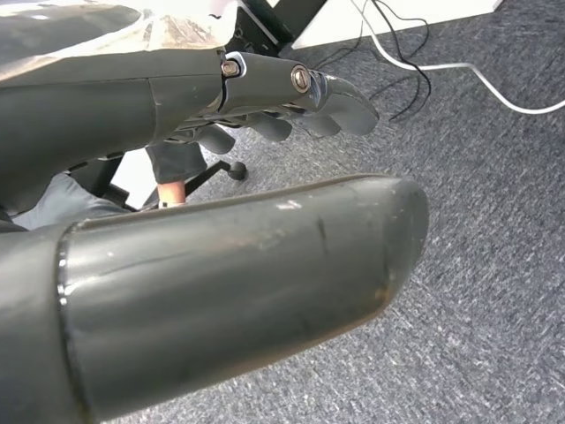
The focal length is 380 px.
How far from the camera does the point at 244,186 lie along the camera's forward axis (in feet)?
3.778

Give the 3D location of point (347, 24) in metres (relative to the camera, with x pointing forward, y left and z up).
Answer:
(1.251, -0.210, 0.610)

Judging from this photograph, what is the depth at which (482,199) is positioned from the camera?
2.185ft

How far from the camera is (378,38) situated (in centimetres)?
110.9

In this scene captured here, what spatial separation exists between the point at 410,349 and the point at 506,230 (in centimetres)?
24.2

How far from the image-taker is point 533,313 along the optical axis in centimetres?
53.4

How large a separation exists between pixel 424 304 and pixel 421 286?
0.031 m

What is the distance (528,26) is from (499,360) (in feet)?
2.250

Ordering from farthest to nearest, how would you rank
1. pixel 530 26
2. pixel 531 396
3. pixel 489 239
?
pixel 530 26 > pixel 489 239 > pixel 531 396

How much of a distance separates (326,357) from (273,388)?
0.420ft

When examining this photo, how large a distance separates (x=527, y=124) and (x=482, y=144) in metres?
0.076

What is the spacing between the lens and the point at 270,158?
1.148 m

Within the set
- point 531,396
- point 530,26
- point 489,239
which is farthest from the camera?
point 530,26

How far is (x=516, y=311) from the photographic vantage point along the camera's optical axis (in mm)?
548

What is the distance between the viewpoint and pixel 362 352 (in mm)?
657

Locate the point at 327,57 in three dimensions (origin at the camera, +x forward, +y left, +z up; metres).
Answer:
(1.239, -0.142, 0.496)

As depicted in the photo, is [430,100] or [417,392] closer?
[417,392]

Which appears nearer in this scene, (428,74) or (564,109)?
(564,109)

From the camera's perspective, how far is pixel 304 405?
67.5 centimetres

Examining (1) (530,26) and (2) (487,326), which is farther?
(1) (530,26)

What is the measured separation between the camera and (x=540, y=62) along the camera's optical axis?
2.433 ft

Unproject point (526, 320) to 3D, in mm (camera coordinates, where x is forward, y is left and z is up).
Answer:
(536, -338, -150)

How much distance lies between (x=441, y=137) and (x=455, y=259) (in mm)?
276
